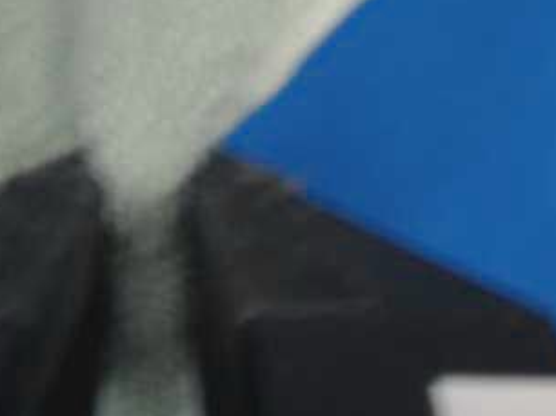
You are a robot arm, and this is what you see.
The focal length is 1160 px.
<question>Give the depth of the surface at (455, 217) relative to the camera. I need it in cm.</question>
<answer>Looks like 17.0 centimeters.</answer>
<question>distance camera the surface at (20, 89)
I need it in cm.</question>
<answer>The surface at (20, 89) sits about 16.1 centimeters away.</answer>
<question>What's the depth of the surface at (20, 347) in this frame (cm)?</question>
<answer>Estimated at 8.8 centimeters.</answer>
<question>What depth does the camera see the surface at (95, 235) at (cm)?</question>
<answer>About 12.8 centimeters from the camera.</answer>
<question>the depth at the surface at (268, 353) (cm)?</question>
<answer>It's roughly 8.7 centimeters from the lens.</answer>
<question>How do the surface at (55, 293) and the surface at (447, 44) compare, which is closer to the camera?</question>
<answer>Looks like the surface at (55, 293).</answer>
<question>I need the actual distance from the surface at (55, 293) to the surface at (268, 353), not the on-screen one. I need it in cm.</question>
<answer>2.5 centimeters</answer>
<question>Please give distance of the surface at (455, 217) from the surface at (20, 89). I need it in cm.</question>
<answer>That's roughly 6.5 centimeters.</answer>
